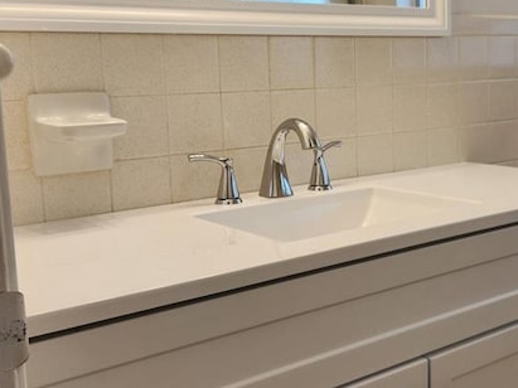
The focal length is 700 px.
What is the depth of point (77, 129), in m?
1.126
